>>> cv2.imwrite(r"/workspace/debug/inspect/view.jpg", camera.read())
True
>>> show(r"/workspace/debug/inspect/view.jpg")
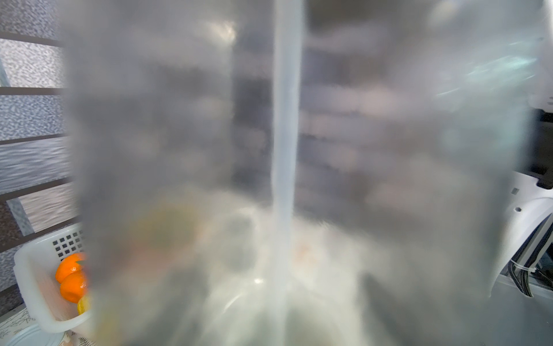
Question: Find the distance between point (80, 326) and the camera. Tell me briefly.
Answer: Point (80, 326) sits about 301 millimeters away.

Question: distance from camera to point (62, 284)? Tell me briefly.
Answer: Around 380 millimeters.

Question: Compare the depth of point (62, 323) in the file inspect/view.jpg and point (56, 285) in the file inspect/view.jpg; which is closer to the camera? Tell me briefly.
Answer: It's point (62, 323) in the file inspect/view.jpg.

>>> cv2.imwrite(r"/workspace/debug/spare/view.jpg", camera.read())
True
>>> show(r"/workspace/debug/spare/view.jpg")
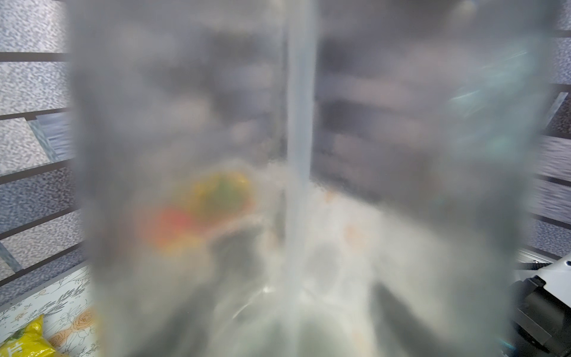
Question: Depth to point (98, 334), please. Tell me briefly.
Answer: Around 315 millimeters.

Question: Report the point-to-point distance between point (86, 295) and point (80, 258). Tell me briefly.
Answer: 128 millimeters or so.

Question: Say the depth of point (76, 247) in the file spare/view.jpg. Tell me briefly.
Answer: 459 millimeters or so.

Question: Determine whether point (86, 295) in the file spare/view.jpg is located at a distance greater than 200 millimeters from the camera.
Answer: yes

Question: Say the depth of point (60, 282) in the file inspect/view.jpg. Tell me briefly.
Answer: Looks like 394 millimeters.

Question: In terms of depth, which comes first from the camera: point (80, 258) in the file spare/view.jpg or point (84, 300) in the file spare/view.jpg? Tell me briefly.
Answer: Looks like point (84, 300) in the file spare/view.jpg.

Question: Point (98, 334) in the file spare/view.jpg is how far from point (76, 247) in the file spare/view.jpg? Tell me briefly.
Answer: That's roughly 251 millimeters.

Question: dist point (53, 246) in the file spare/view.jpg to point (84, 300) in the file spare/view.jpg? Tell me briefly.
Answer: About 148 millimeters.

